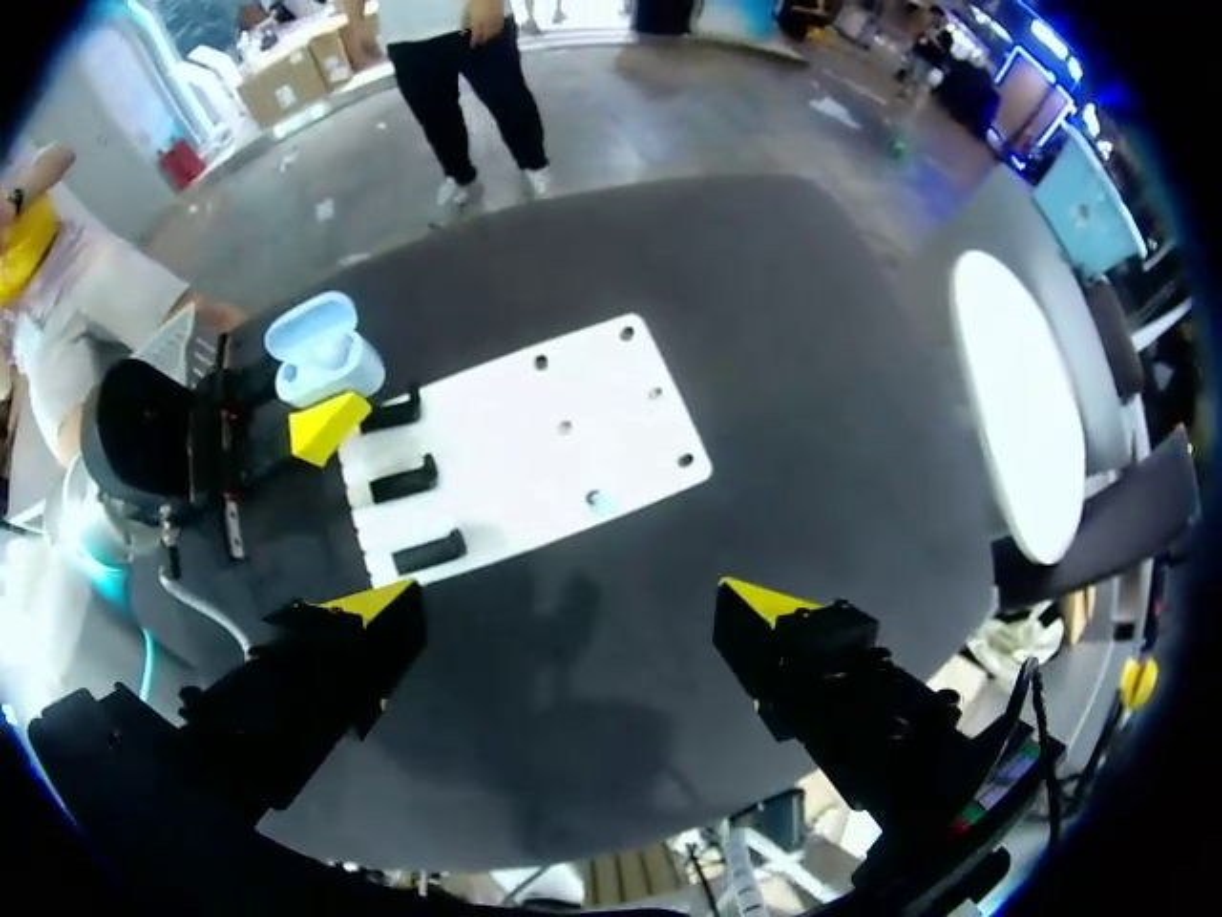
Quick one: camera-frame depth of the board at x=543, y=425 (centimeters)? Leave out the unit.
32.4
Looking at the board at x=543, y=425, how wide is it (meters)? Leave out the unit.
0.158
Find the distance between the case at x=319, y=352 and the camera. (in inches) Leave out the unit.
5.9
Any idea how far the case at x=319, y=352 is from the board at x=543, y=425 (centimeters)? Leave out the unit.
19.5
